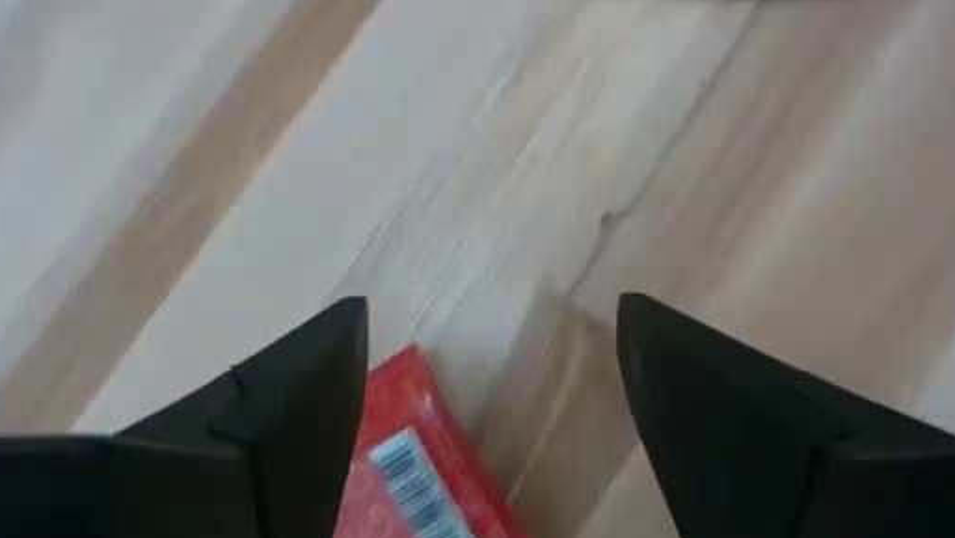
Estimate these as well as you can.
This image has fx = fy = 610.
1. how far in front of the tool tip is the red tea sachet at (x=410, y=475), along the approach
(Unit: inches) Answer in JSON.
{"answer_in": 0.6}
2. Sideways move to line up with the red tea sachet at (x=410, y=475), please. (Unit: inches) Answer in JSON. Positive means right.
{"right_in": -0.7}
